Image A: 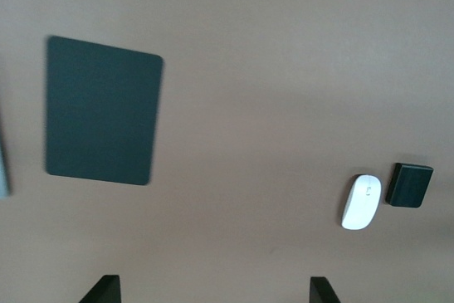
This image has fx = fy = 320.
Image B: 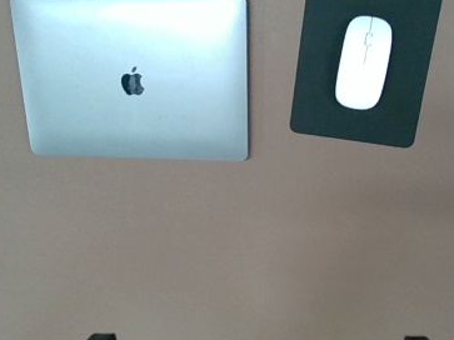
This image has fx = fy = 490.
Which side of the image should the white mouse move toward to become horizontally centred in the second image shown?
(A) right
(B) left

B

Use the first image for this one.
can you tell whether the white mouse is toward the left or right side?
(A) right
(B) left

A

